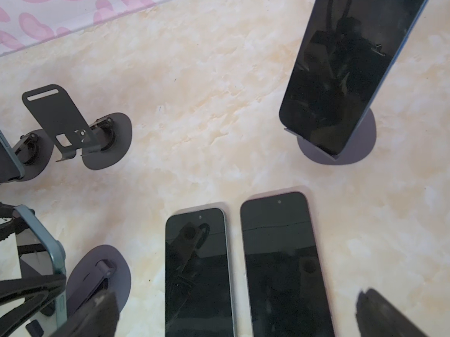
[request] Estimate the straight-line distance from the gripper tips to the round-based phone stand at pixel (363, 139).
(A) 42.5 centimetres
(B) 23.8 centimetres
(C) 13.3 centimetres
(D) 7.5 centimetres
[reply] B
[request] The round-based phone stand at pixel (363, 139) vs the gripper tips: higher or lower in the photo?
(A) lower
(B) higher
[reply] B
